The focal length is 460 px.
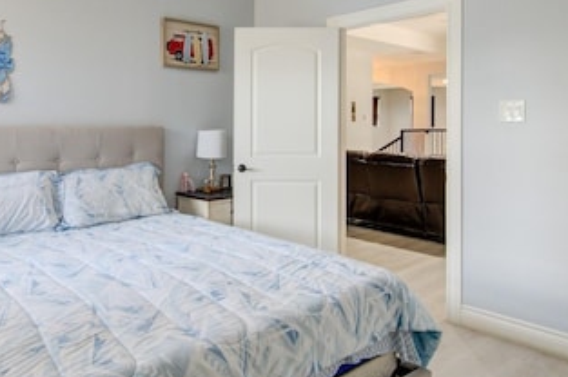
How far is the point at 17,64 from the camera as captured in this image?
2619 mm

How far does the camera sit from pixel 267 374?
1437 mm

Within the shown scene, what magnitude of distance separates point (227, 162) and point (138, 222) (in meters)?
1.55

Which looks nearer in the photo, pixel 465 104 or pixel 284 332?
pixel 284 332

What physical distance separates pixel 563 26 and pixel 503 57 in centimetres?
32

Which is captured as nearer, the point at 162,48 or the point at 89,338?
the point at 89,338

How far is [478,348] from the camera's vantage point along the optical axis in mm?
3053

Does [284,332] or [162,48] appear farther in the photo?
[162,48]

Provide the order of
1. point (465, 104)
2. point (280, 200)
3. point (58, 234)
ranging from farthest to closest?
point (280, 200)
point (465, 104)
point (58, 234)

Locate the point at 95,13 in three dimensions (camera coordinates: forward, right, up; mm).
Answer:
(2991, -1371, 1272)

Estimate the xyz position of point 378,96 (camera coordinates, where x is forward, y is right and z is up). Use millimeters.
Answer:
(11981, 2181, 2357)

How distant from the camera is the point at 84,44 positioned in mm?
2957

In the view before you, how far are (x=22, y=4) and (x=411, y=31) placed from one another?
226 inches

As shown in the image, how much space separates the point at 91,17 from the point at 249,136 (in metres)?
1.55

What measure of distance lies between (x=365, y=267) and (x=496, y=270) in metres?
1.49

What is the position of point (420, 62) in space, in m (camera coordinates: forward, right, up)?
(9.77, 2.59, 2.60)

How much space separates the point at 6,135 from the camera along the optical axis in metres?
2.56

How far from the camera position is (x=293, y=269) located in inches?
78.3

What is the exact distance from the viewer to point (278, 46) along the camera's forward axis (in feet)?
12.0

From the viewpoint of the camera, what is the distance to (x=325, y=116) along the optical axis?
3752 mm

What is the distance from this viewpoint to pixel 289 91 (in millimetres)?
3730

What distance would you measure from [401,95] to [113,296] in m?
11.2

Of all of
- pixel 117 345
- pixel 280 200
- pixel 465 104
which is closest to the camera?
pixel 117 345
